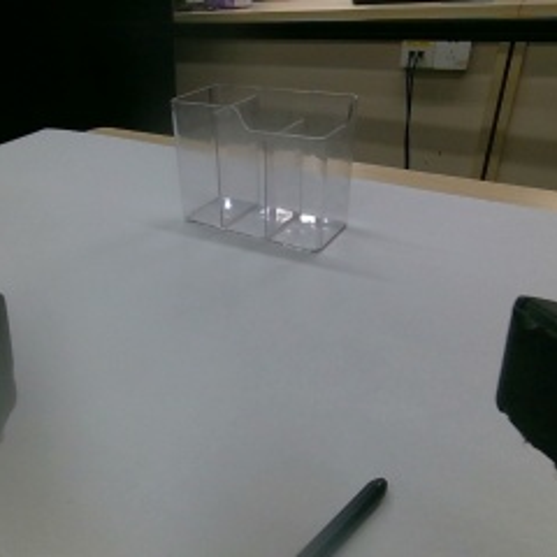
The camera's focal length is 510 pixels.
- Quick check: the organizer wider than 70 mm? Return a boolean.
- True
